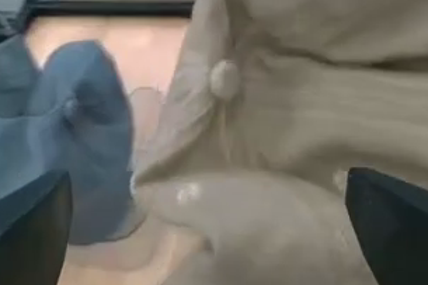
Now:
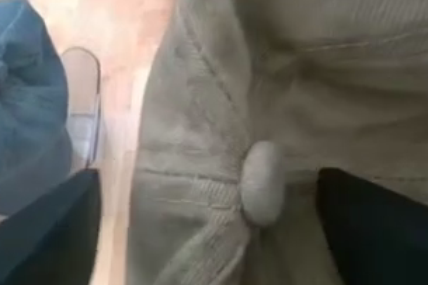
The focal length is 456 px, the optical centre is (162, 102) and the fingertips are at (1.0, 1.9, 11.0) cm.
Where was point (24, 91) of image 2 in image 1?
[93, 129]
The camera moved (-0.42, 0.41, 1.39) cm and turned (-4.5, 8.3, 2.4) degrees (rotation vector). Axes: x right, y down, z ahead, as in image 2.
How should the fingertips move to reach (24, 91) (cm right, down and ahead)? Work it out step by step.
Same point in image 1: (93, 129)
Lens distortion: small
With the camera's turn undone = (93, 129) rotated by (4.5, -8.3, -2.4) degrees = (24, 98)
Shift in y = 98 − 91 = 7 px, too small to triangulate
Depth ≈ 33.7 cm
Right of the camera = (x − centre x) × depth / focal length = (24 − 162) × 33.7 / 456 = -10.2 cm
Down from the camera = (y − centre y) × depth / focal length = (91 − 102) × 33.7 / 456 = -0.8 cm
From the fingertips = (right, down, depth) − fingertips = (-10.2, -0.8, 33.7) − (1.0, 1.9, 11.0) = (-11.2, -2.7, 22.7) cm
If I closed now, would that point be between the fingertips? no
